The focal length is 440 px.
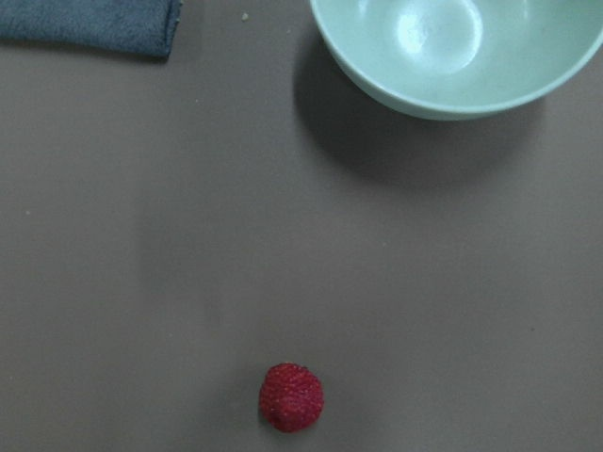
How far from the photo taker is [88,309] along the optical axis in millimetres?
238

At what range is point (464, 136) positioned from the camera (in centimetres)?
23.7

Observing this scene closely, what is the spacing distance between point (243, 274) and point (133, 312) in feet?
0.209

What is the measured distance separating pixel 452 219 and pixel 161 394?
18.1 centimetres

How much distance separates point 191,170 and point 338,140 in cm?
8.3

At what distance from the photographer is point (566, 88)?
0.236m

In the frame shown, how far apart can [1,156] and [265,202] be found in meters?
0.155

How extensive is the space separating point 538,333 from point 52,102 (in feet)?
0.972

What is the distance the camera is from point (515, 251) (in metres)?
0.230

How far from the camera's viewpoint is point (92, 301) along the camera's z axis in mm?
239

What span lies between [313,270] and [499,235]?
0.330ft

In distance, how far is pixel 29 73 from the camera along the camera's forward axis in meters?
0.253

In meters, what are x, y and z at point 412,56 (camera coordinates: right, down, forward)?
(0.059, -0.091, 0.236)

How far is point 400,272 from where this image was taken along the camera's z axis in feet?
0.760

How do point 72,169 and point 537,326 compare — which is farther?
point 72,169

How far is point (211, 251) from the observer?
0.238 metres

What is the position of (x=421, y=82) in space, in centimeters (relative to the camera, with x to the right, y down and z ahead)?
(6.4, -7.6, 23.3)

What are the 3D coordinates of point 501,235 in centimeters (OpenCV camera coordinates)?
(10.5, 0.6, 23.1)

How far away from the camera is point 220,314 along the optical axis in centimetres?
23.4
